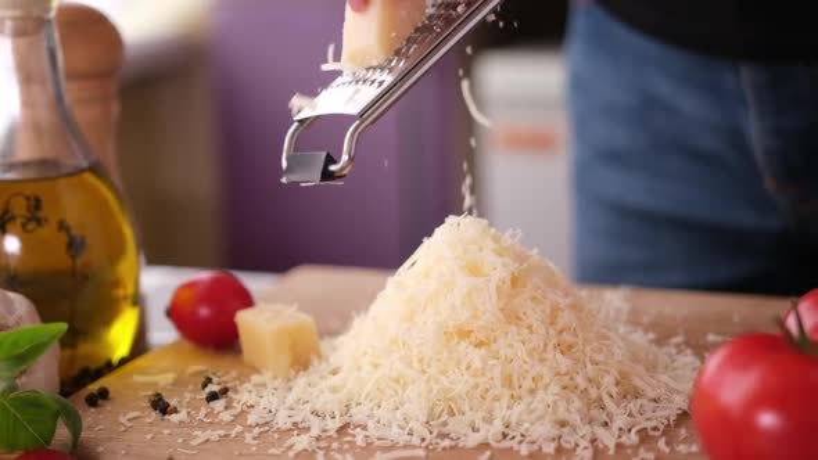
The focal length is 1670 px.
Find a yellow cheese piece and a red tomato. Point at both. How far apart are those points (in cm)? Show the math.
Yellow cheese piece: at (277, 338), depth ≈ 62.9 cm
Red tomato: at (210, 308), depth ≈ 66.3 cm
Difference across the image ≈ 3.1 cm
Depth difference = 66.3 - 62.9 = 3.4 cm
Straight-line distance = √(difference across the image² + depth difference²) = √(3.1² + 3.4²) = 4.6 cm
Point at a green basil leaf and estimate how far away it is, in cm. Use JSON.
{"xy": [68, 417], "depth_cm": 54.7}
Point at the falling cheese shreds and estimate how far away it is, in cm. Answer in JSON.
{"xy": [473, 103], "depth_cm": 63.7}
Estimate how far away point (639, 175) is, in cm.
82.8
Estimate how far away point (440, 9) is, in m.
0.57
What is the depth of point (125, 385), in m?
0.63
